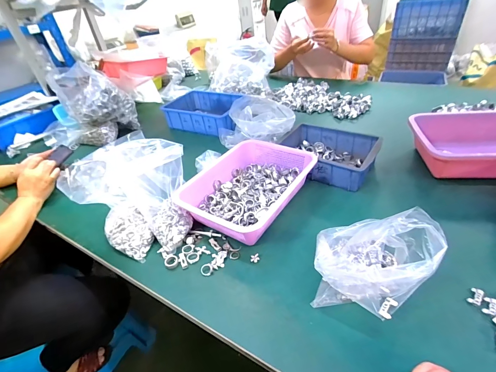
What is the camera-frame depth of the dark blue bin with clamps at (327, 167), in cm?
74.1
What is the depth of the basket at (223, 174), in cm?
64.2
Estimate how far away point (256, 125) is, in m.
0.818
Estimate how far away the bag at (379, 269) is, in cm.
43.8
